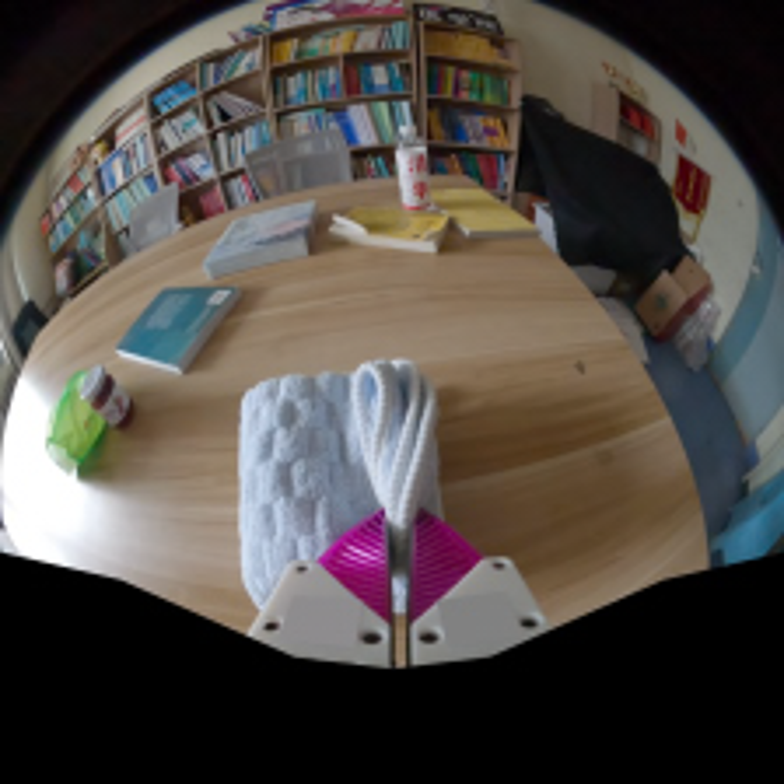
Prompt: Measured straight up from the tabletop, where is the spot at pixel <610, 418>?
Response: Its height is 0.0 cm.

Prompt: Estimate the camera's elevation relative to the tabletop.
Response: It's 26.3 cm up.

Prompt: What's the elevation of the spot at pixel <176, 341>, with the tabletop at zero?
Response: Its height is 1.9 cm.

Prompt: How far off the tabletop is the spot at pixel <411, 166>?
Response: It's 12.2 cm up.

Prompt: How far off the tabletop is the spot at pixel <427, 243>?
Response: It's 1.8 cm up.

